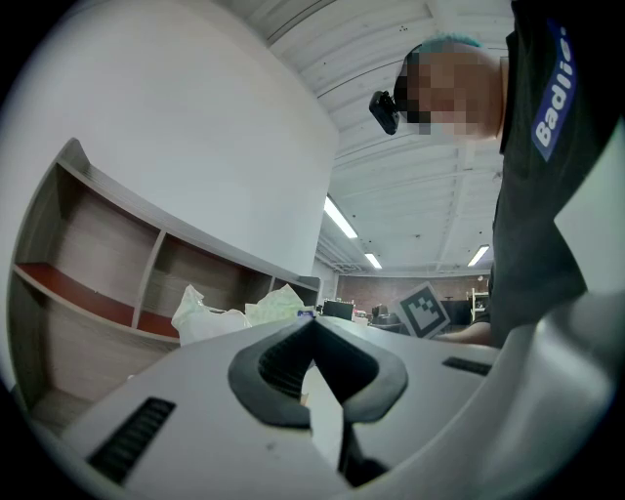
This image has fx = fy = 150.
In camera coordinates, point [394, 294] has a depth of 458 centimeters.
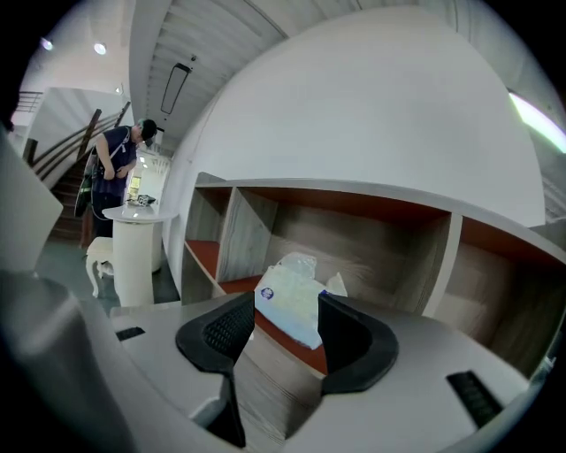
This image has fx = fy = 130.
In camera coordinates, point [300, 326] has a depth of 16 centimeters.
